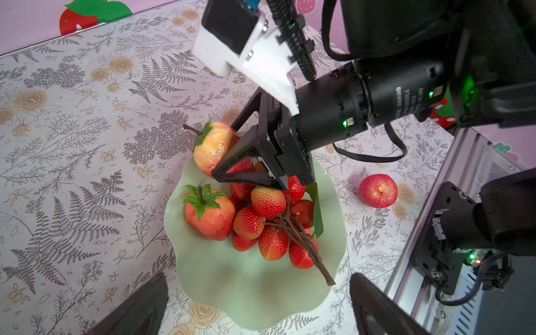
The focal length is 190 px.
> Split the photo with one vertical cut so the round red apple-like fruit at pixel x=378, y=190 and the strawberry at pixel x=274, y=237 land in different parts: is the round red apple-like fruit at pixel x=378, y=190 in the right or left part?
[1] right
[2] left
1
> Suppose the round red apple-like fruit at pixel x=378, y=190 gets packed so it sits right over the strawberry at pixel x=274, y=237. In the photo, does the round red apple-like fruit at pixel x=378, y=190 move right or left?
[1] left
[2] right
1
